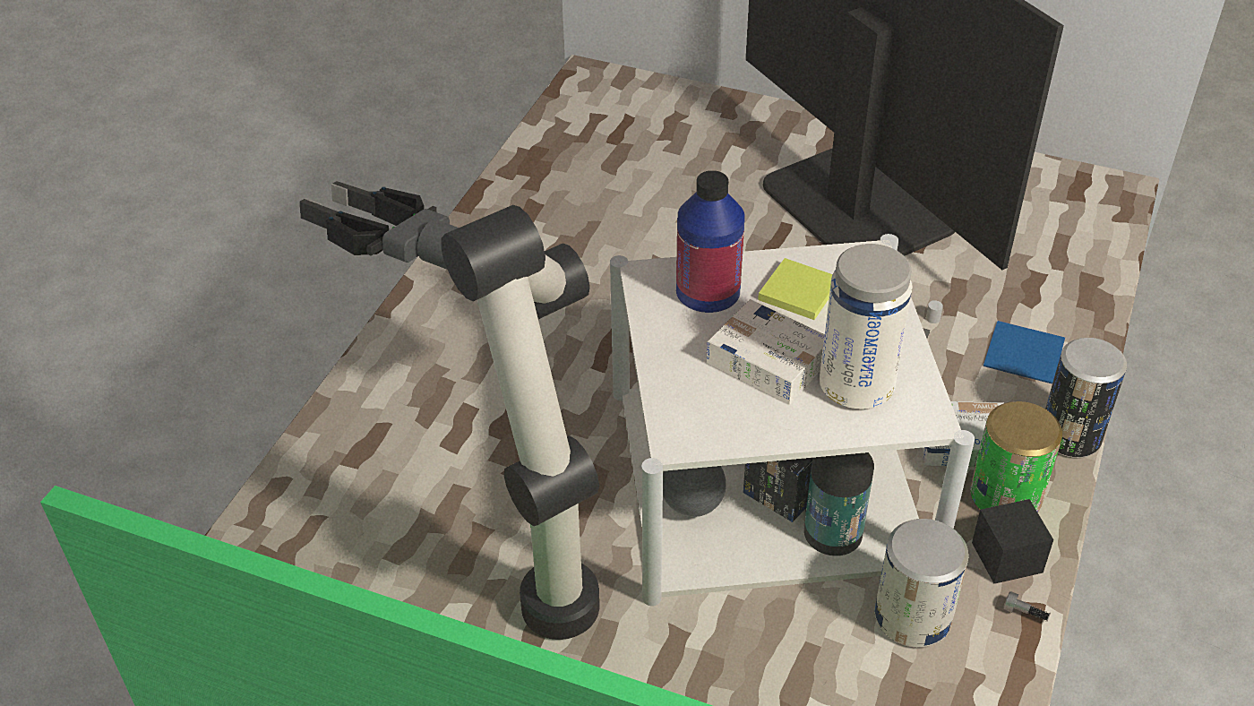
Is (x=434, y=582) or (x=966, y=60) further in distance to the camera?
(x=966, y=60)

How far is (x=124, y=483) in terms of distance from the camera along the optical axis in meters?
2.431

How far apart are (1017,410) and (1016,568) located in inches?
6.16

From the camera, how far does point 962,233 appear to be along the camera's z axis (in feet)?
5.446

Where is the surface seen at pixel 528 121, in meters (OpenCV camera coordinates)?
(-0.138, -0.322, 1.980)

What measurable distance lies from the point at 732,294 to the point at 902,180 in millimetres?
425

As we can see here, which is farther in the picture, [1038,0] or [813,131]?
[813,131]

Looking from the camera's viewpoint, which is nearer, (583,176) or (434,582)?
(434,582)

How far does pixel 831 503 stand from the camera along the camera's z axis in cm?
137.2

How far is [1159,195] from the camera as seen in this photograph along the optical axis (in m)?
1.890

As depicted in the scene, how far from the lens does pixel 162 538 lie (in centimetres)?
118.8

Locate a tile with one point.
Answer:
(797,288)

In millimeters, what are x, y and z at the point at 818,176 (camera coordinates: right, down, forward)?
(251, -231, 1866)

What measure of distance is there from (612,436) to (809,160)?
548mm

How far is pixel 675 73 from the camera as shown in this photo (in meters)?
2.052

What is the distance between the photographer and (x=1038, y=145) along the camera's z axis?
190.8 cm

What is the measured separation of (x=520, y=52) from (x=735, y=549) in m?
2.178

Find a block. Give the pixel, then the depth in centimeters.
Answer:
[1012,541], 138.0 centimeters

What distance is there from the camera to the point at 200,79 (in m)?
3.310
